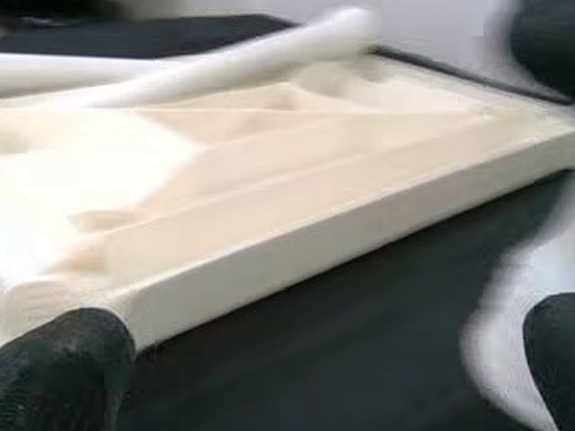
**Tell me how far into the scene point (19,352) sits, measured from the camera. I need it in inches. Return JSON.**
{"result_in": 3.0}

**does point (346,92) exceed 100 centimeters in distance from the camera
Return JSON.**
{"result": false}

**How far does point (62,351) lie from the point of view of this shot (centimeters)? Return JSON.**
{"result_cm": 7.9}

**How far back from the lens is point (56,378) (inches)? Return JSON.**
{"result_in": 2.9}

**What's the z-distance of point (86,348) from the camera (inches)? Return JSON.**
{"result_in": 3.3}

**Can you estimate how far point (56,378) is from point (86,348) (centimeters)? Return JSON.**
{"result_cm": 0.9}

